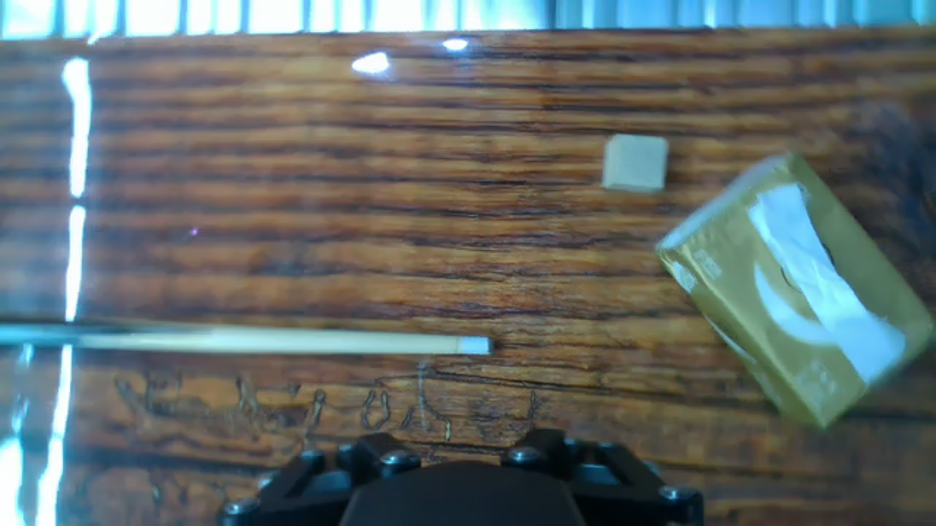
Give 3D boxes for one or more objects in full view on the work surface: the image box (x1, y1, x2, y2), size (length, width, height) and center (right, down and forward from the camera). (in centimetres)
beige cube: [603, 134, 668, 193]; [3.3, 3.3, 3.3]; [10.3, -6.1, 41.4] cm

